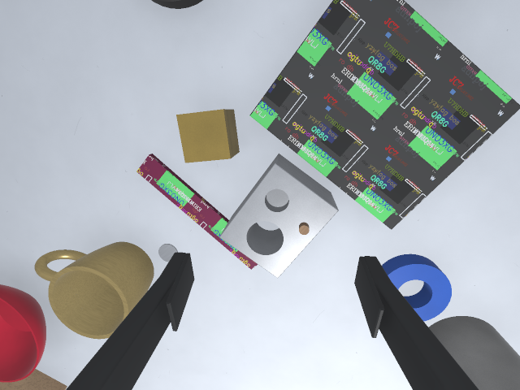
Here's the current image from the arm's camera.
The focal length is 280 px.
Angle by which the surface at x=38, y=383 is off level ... 90°
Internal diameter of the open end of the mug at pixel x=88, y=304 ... 7.2 cm
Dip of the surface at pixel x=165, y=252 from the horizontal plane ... 0°
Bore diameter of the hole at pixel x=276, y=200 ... 2.0 cm
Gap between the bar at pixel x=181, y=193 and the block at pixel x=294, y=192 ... 0.6 cm
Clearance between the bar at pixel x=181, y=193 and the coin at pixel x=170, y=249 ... 4.3 cm
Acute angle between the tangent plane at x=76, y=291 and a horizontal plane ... 85°
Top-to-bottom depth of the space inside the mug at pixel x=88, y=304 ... 5.8 cm
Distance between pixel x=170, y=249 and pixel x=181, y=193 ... 7.0 cm
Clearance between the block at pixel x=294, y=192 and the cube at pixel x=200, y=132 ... 3.1 cm
